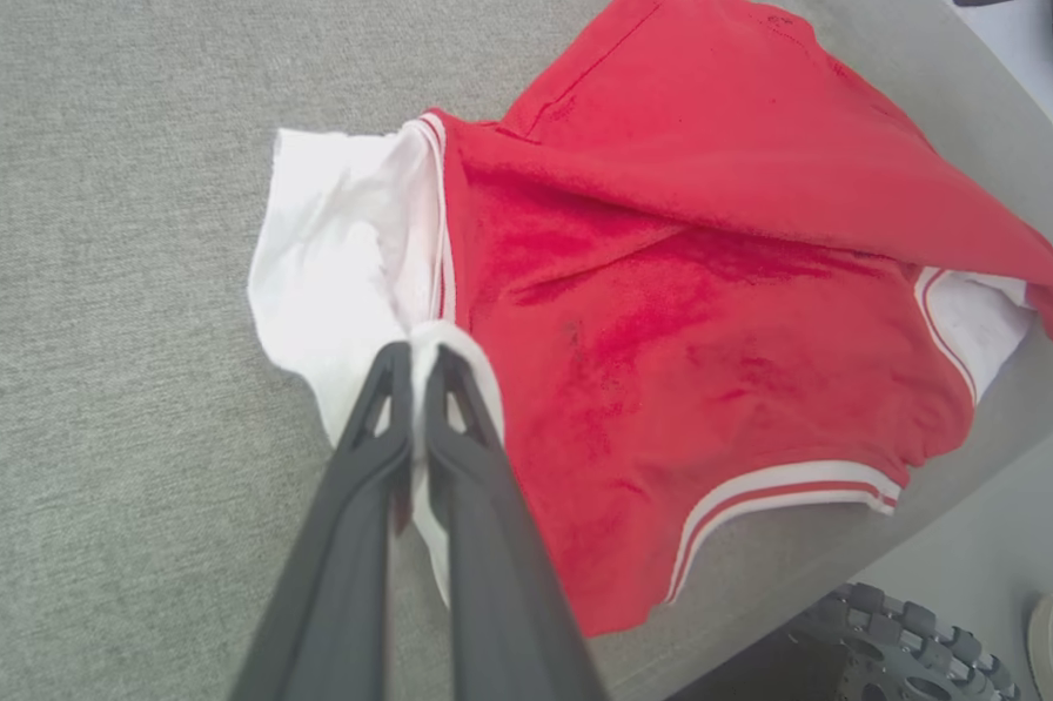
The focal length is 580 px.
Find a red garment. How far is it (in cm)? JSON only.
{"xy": [713, 217], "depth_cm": 24.3}
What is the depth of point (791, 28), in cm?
34.2
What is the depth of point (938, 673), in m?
0.436
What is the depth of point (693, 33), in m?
0.311
